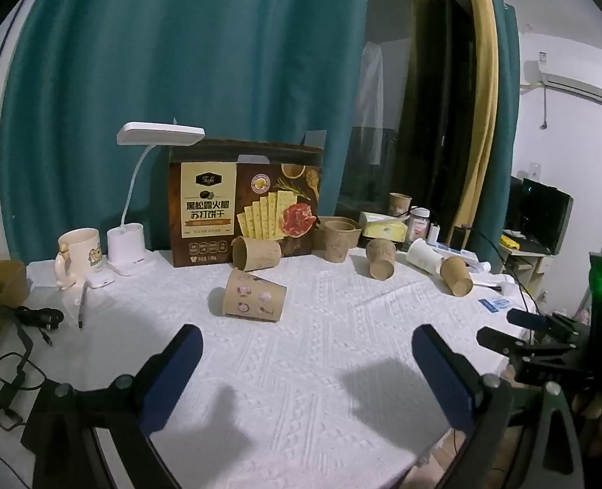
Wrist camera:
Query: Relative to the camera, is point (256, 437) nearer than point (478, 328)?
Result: yep
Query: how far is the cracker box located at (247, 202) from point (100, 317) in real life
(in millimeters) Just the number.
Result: 354
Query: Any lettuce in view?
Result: nope
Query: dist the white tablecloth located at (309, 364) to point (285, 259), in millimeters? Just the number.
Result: 315
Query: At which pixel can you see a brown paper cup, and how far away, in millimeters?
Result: (253, 297), 347 mm
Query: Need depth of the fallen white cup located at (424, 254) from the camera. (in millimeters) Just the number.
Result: 579
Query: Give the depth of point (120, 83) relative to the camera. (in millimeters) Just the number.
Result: 361
